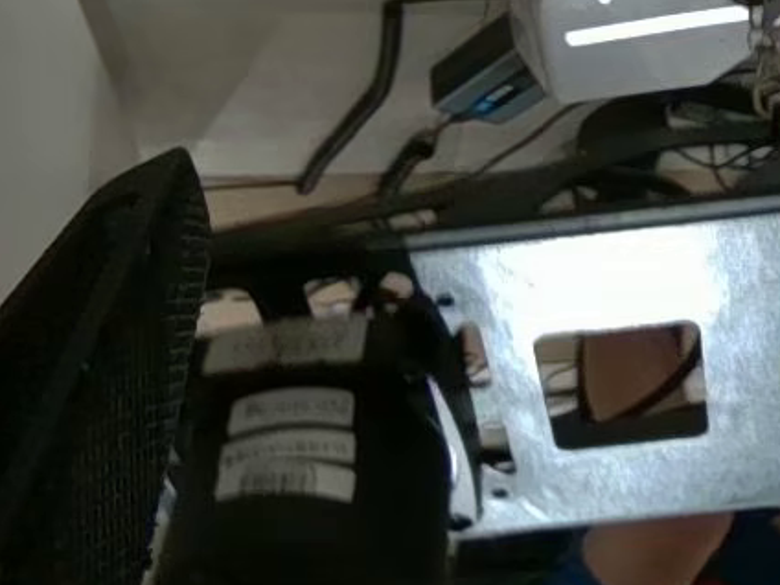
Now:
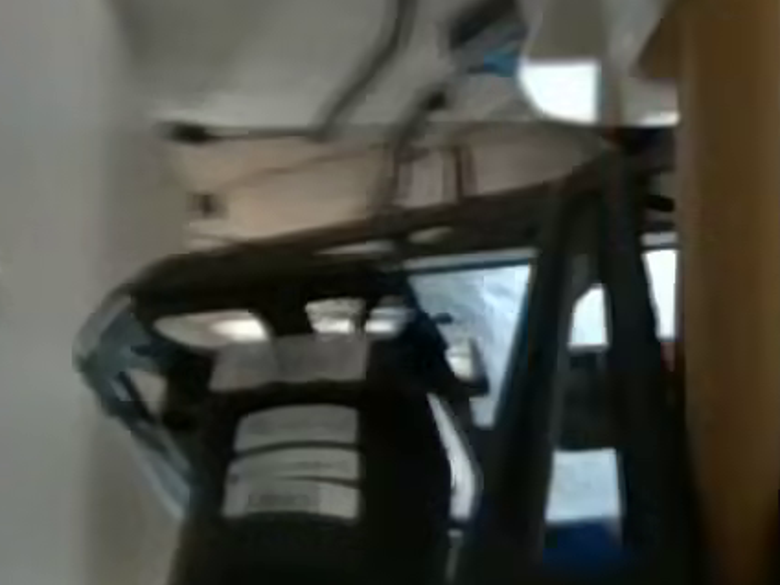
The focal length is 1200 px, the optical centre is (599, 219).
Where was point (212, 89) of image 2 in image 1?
[198, 134]
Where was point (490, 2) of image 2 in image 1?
[477, 50]
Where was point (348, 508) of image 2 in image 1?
[344, 490]
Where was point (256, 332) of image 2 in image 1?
[251, 314]
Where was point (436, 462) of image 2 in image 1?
[435, 453]
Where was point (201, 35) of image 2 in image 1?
[189, 80]
